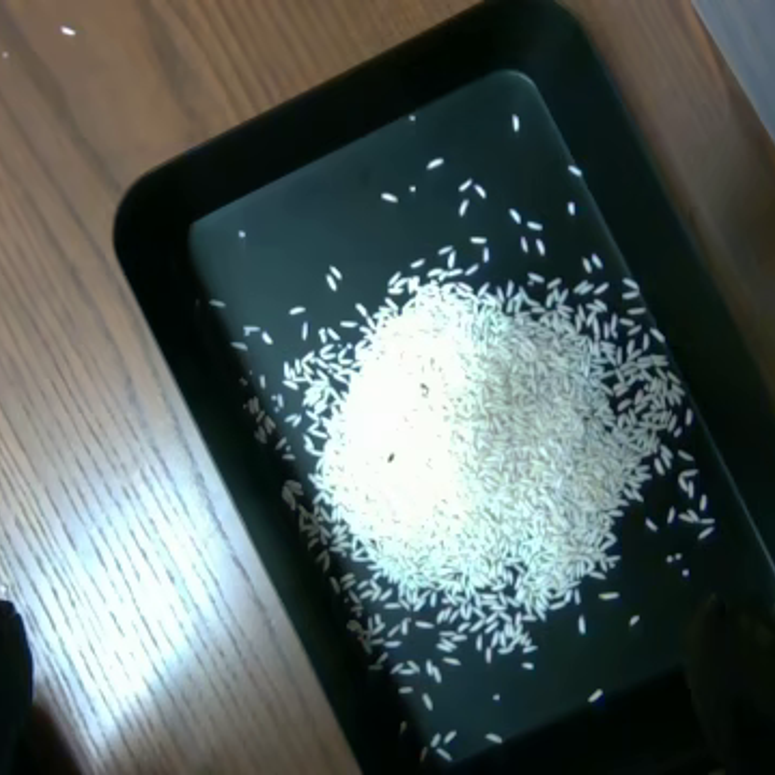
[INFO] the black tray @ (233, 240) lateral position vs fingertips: left 1.9 in
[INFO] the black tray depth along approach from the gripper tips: 8.4 in
